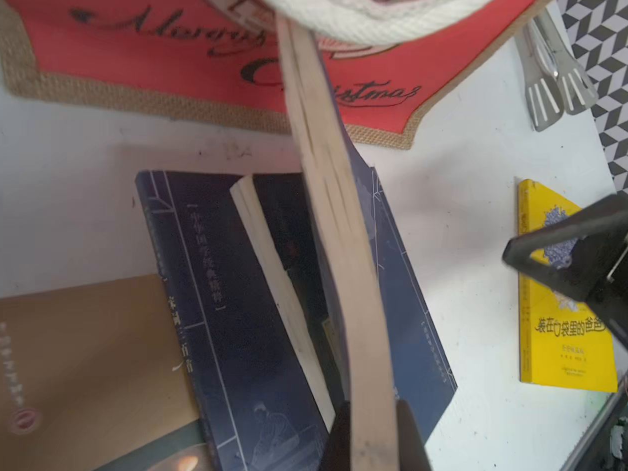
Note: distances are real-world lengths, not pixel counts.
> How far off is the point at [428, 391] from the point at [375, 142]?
0.186 metres
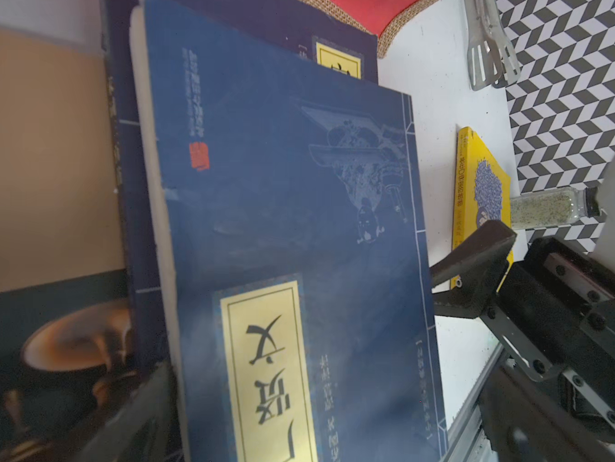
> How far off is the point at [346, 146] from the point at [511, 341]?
0.155 metres
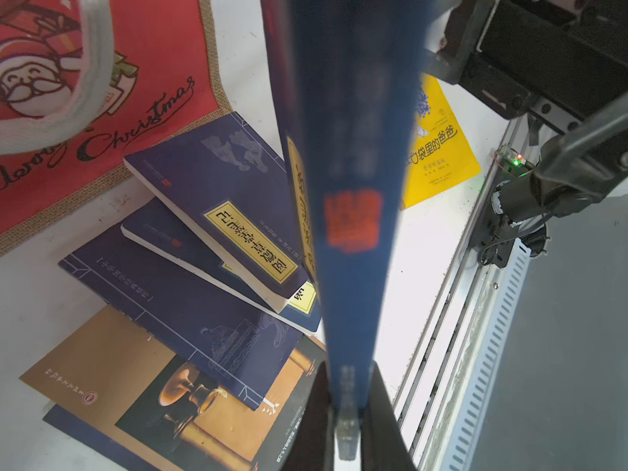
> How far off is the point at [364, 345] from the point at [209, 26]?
0.269 metres
